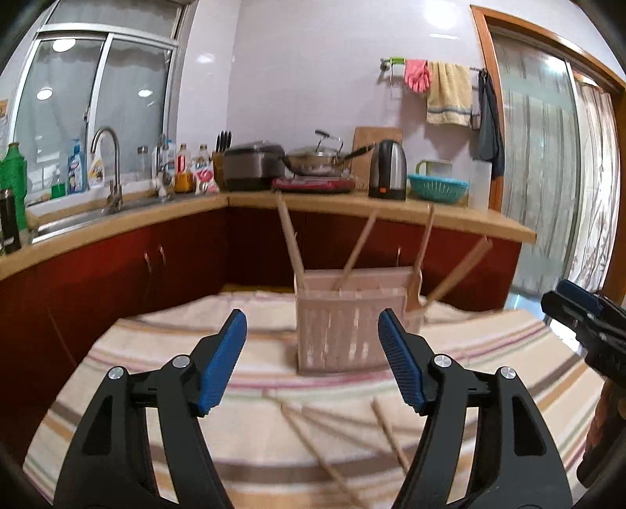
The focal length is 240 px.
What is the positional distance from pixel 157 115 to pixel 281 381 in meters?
1.644

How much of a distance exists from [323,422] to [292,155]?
0.955m

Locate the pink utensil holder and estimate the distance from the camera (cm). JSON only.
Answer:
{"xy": [352, 333], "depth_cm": 29.5}

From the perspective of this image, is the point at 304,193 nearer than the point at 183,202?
No

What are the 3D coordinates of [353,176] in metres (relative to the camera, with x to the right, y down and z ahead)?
(0.193, -0.367, 1.116)

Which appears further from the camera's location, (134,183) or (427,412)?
(134,183)

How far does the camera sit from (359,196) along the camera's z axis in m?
0.916

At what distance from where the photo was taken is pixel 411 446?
0.655 feet

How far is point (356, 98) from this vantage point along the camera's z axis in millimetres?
1116

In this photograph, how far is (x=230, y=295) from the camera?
56.5 cm

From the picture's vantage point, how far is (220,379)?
7.9 centimetres

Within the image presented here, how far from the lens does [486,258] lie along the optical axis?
0.598 m

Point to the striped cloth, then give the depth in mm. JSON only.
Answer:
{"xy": [157, 352], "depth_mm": 328}

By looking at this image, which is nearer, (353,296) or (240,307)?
(353,296)

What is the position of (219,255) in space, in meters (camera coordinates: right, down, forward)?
(-0.385, 0.009, 0.935)

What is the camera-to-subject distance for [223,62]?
1.277m

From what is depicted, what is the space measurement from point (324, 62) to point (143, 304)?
1.510m

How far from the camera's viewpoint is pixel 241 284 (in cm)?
104.3

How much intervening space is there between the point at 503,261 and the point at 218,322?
799 millimetres
